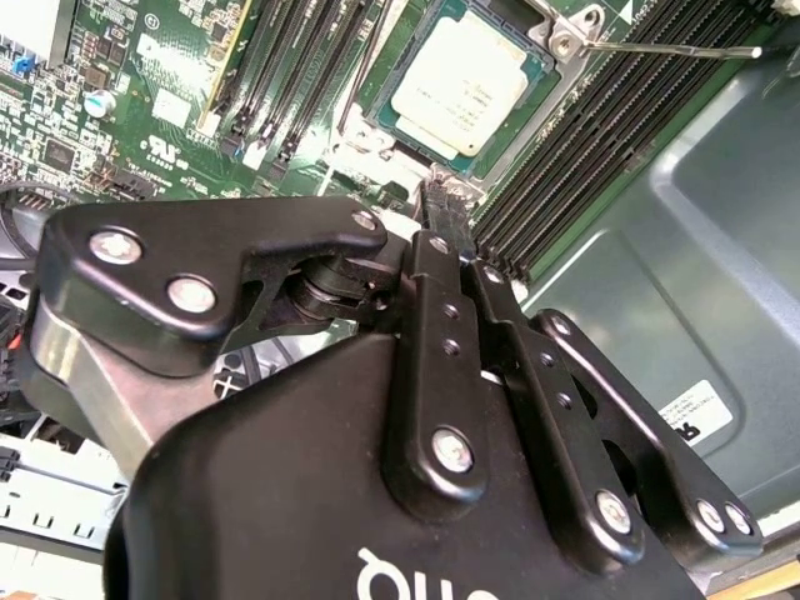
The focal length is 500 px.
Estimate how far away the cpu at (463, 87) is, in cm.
20.0
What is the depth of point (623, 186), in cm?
22.6
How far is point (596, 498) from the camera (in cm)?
7.3
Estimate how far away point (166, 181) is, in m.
0.224
